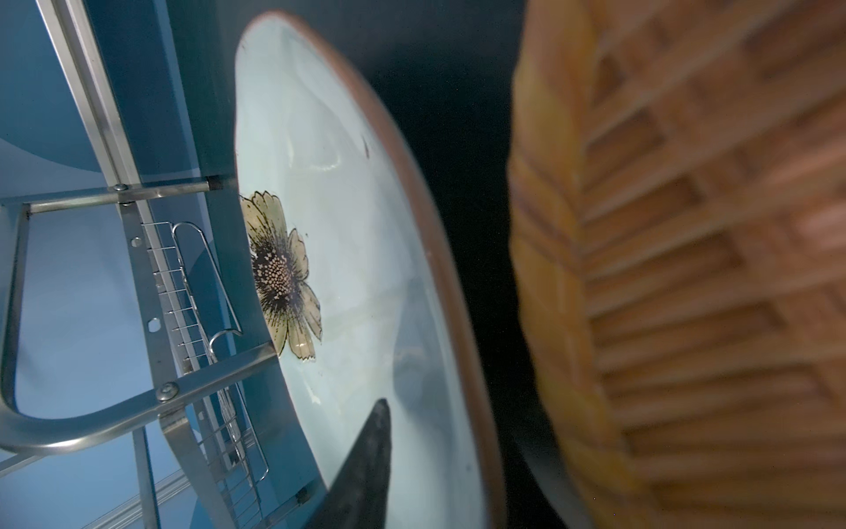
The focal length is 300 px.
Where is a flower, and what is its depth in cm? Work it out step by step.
Pixel: (277, 250)
Edge pixels: (261, 193), (304, 359)
Size in the image = sqrt((304 - 261)**2 + (359 - 193)**2) = 171 px
Actual size ~ 9.5 cm
Distance = focal length * actual size / size in the image = 300 * 9.5 / 171 = 16.7 cm
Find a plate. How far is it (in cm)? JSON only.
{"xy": [359, 291], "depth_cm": 12.0}
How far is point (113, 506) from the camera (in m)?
0.688
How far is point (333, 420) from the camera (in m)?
0.169
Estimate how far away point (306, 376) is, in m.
0.184
